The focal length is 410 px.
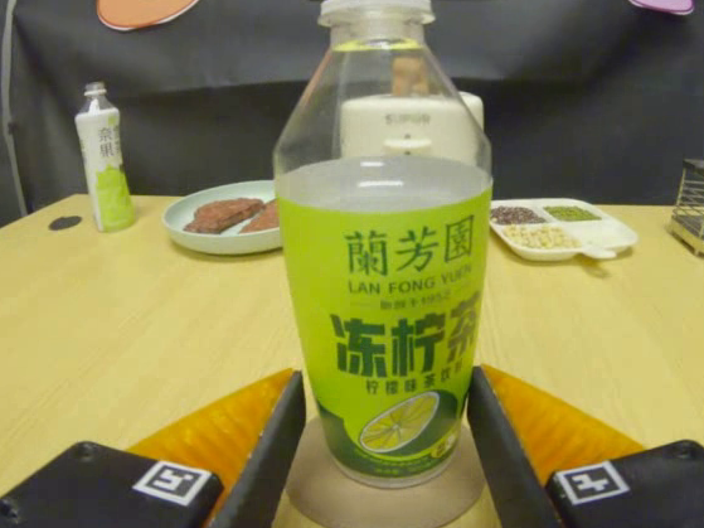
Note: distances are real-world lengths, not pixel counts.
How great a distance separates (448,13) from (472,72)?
115 mm

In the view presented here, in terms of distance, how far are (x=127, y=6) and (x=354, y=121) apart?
79.0 centimetres

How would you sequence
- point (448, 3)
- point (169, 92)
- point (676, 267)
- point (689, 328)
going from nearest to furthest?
1. point (689, 328)
2. point (676, 267)
3. point (448, 3)
4. point (169, 92)

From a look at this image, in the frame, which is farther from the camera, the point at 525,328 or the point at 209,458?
the point at 525,328

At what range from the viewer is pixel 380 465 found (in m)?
0.130

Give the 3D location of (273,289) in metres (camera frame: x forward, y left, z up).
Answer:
(0.327, 0.064, -0.024)

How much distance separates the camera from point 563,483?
0.215 feet

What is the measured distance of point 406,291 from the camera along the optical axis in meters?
0.096

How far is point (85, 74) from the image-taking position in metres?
0.581

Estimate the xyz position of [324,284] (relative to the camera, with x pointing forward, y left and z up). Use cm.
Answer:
(10.0, 0.7, -0.6)

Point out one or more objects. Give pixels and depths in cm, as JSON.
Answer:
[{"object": "uncapped lemon-tea bottle", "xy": [384, 284], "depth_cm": 9.5}]

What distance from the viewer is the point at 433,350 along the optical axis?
0.350 ft

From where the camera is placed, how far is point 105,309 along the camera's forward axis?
289mm

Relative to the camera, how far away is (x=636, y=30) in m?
0.430

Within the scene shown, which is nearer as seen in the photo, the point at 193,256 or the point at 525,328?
the point at 525,328

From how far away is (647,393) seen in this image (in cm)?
18.1

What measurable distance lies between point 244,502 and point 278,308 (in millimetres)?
228

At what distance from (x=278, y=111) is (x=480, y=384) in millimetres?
582
